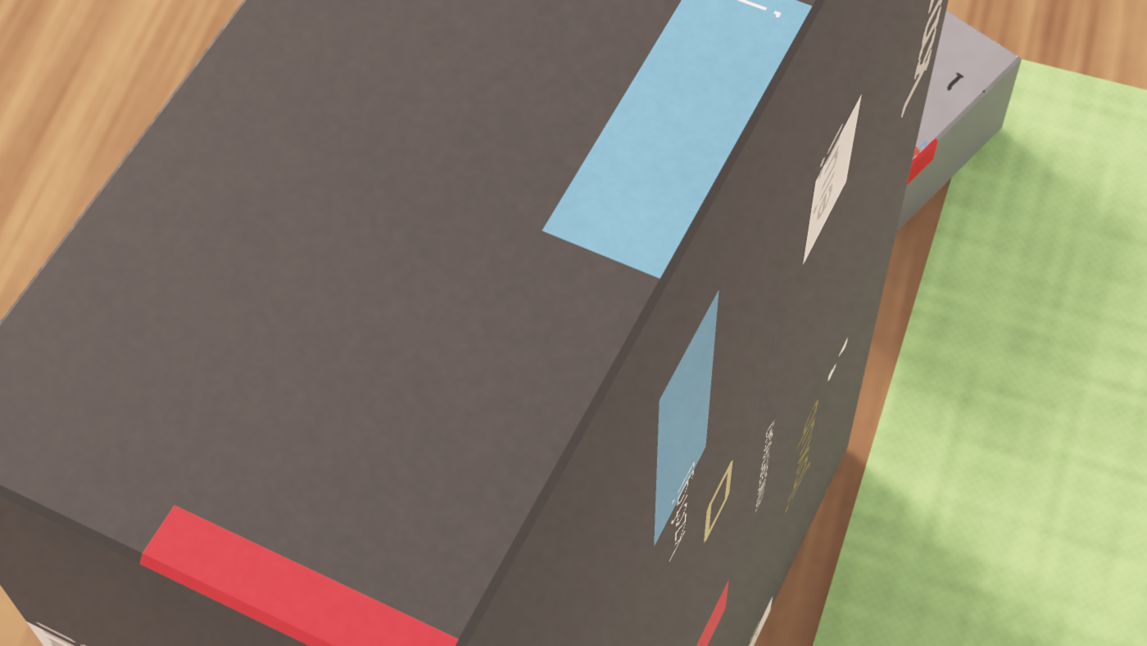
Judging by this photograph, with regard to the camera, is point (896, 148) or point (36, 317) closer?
point (36, 317)

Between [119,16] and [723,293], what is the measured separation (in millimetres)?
337

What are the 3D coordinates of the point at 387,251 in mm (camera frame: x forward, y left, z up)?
(196, 19, 7)

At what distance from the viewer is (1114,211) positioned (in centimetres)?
47.7

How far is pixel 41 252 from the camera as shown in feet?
1.568

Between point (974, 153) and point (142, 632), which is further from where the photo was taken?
point (974, 153)

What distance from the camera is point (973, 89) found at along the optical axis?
1.511ft

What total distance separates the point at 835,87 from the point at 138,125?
29.9 cm

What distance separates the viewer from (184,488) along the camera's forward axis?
182 millimetres

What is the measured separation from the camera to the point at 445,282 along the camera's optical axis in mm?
193

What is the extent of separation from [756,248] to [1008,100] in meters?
0.267

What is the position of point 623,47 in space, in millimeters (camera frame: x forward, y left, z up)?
(209, -6, 31)

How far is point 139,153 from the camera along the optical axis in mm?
203

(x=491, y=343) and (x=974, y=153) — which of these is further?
(x=974, y=153)

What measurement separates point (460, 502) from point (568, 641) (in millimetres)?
44

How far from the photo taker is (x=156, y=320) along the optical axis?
19.2 cm

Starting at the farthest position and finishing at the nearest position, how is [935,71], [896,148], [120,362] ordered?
[935,71] → [896,148] → [120,362]

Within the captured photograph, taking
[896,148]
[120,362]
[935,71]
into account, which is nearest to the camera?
[120,362]

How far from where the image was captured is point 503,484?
0.595 ft

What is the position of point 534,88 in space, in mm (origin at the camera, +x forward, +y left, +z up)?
(206, 4, 26)

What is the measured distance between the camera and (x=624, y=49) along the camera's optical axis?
0.684ft

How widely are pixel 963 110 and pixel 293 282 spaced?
29.5 centimetres

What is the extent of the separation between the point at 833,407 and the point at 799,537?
0.049 metres
